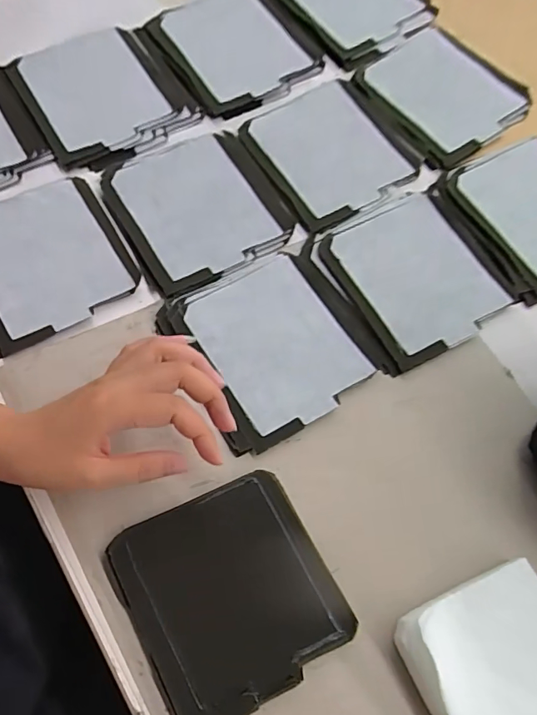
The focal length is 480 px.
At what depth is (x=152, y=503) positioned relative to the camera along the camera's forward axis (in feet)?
1.05

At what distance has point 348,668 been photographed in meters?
0.29

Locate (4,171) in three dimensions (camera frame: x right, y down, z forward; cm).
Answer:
(-23.4, -15.0, 43.6)

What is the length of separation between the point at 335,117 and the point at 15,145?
0.29 m

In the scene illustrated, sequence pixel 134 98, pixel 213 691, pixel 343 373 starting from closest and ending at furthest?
pixel 213 691 < pixel 343 373 < pixel 134 98

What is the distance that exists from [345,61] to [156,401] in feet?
1.47

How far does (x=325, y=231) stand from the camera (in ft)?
1.54

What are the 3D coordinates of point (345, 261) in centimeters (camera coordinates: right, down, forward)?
(5.6, -6.6, 45.2)

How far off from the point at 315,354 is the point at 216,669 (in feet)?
0.80

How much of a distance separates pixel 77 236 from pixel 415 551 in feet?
1.21

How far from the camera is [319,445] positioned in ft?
1.20

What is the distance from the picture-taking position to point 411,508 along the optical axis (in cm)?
35.9

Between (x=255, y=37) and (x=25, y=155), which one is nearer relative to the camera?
(x=25, y=155)

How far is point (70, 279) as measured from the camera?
394 millimetres

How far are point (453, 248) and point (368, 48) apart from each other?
0.24 m

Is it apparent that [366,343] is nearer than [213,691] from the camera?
No

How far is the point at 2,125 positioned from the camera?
1.519ft

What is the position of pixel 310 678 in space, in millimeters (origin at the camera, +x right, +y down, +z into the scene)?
(28, 214, 278)

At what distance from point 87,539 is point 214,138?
384 millimetres

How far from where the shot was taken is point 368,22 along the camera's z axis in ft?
1.96

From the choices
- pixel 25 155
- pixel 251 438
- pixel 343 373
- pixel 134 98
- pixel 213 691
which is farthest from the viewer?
pixel 134 98

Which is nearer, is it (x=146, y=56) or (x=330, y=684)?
(x=330, y=684)

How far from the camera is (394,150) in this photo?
0.53m
